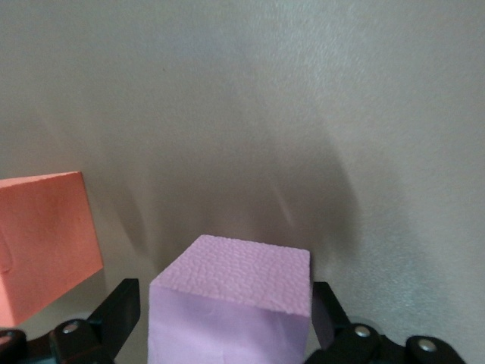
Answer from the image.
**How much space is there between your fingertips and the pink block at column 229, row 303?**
around 6.3 centimeters

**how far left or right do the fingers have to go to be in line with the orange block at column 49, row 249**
8.8 centimeters to the left

